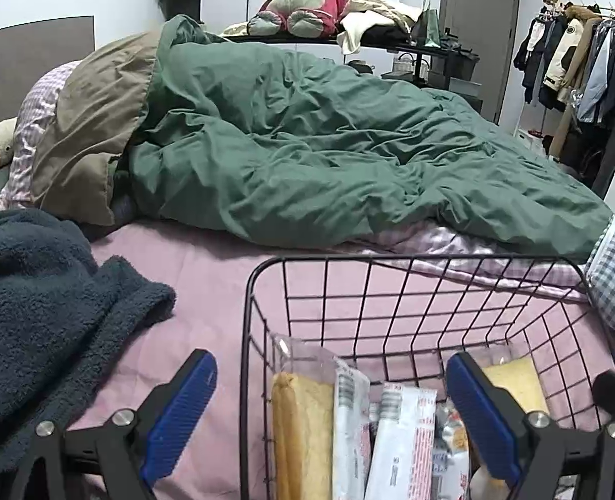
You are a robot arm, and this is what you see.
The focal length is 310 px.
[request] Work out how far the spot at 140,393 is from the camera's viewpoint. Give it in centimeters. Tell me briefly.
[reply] The spot at 140,393 sits about 23.5 cm away.
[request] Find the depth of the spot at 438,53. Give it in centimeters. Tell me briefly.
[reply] I'd estimate 125.4 cm.
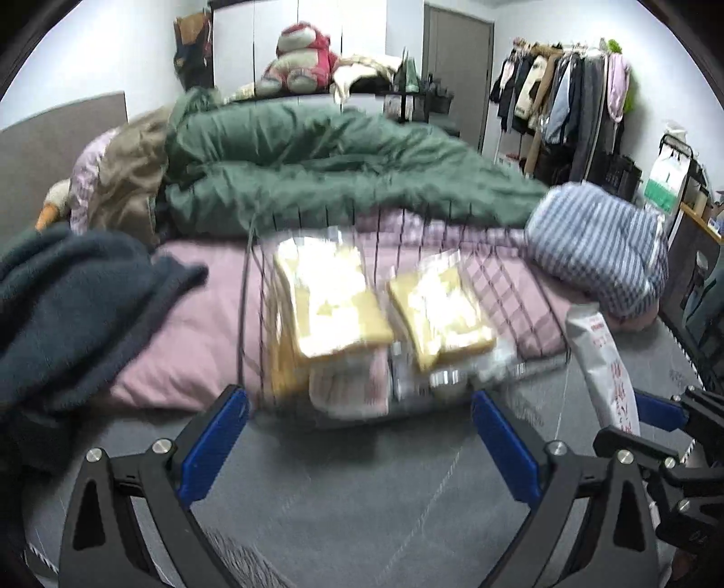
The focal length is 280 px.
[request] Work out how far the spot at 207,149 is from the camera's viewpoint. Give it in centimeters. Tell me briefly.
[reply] The spot at 207,149 sits about 53.0 cm away.
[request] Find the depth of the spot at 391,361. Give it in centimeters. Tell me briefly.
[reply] I'd estimate 27.2 cm.
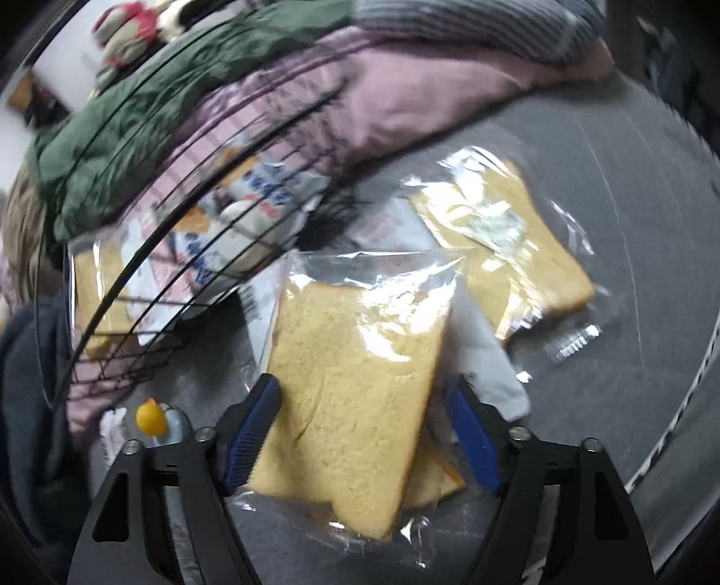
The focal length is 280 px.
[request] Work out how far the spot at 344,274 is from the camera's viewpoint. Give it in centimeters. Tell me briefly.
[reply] The spot at 344,274 sits about 13.1 cm away.
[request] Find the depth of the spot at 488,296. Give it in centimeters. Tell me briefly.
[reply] I'd estimate 13.3 cm.
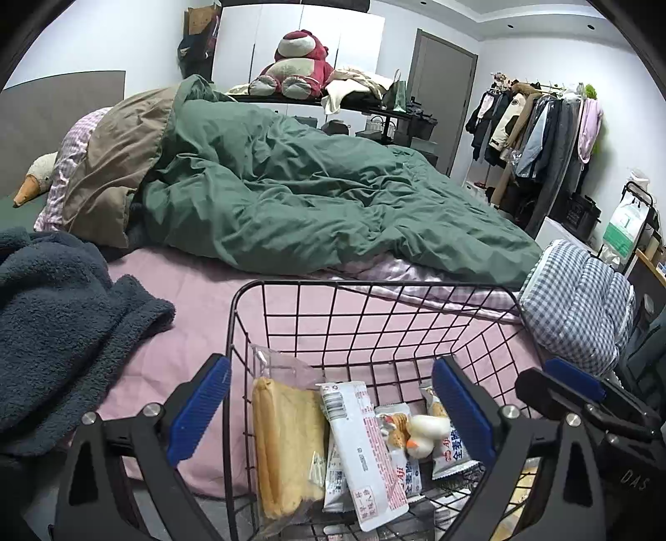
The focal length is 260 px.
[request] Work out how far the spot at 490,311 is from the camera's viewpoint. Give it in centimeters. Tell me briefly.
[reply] The spot at 490,311 sits about 38.6 cm away.
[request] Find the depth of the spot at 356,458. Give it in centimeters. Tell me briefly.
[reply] I'd estimate 17.7 cm.
